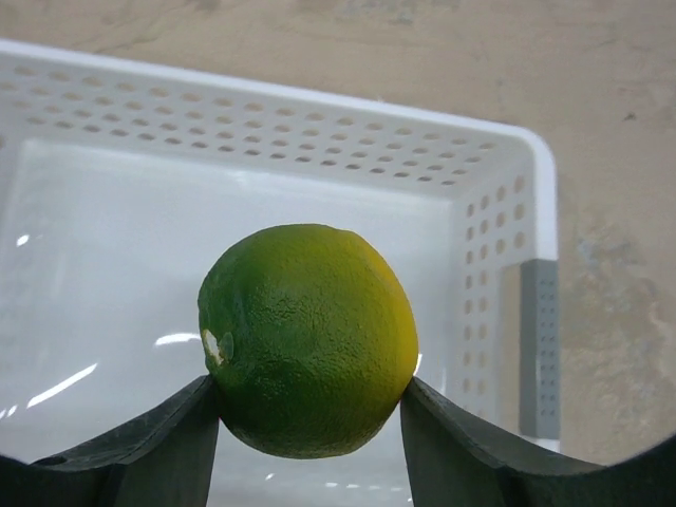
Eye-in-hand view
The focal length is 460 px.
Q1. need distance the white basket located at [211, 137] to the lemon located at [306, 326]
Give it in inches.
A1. Around 6.8 inches.

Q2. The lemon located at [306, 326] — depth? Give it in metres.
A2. Around 0.107 metres.

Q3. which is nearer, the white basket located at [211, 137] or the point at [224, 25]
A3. The white basket located at [211, 137].

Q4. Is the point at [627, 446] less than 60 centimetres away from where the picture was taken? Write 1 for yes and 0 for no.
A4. 1

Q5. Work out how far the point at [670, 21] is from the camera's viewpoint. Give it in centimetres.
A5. Around 37.0 centimetres.

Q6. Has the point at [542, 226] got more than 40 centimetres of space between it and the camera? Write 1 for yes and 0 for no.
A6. 0

